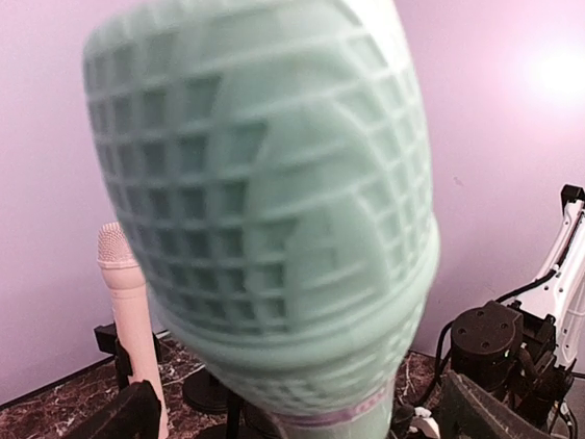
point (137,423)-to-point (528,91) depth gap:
21.7 inches
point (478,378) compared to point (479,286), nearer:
point (478,378)
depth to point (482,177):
27.8 inches
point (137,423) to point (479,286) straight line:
32.1 inches
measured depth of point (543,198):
25.5 inches
